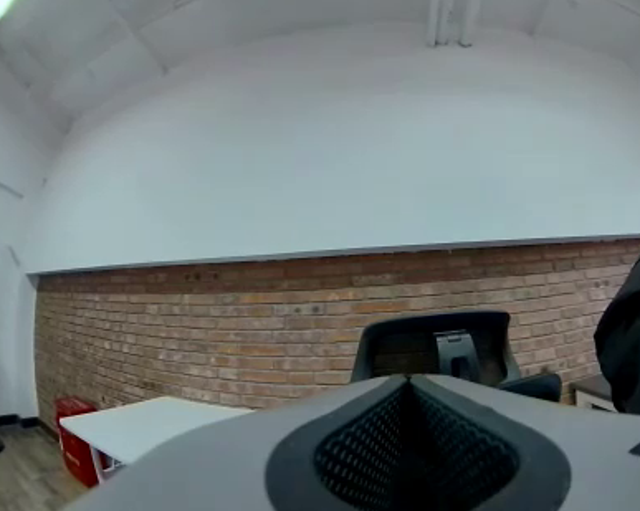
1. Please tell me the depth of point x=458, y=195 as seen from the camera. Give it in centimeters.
Point x=458, y=195 is at a depth of 93.1 centimeters.
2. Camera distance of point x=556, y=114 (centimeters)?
The range from the camera to point x=556, y=114 is 86.8 centimeters.
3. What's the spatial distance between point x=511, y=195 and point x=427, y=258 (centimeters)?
A straight line from point x=511, y=195 to point x=427, y=258 would be 48.8 centimeters long.
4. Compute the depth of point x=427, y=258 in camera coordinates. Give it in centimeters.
The camera sees point x=427, y=258 at a depth of 99.6 centimeters.
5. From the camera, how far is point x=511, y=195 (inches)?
Looking through the camera, point x=511, y=195 is about 33.9 inches away.
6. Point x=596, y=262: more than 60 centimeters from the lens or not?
yes
